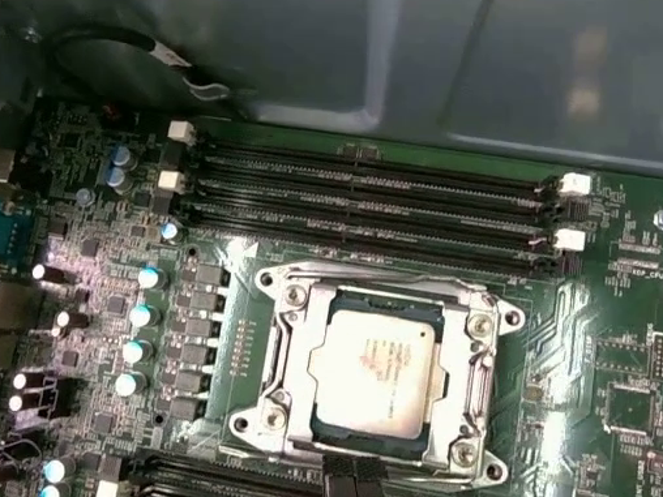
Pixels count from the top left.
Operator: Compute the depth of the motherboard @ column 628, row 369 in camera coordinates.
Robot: 7.5 in
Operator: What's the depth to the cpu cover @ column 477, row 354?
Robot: 7.4 in
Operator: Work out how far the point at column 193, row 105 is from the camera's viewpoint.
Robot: 8.2 in
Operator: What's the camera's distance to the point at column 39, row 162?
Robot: 8.4 in
